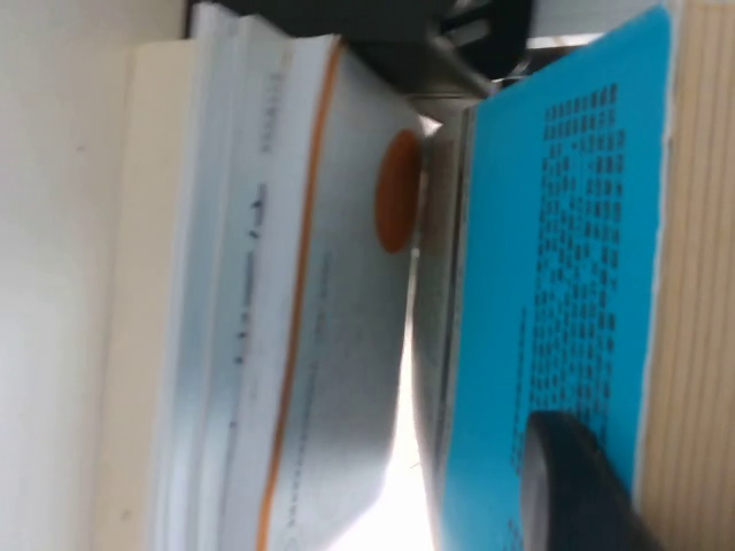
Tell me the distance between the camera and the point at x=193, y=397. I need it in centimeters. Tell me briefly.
Looks like 21.4 cm.
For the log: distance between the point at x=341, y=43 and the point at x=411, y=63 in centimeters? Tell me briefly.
approx 2.9 cm
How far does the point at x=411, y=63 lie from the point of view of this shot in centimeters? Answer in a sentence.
The depth is 23.8 cm.
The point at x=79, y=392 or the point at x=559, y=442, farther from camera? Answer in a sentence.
The more distant is the point at x=79, y=392.
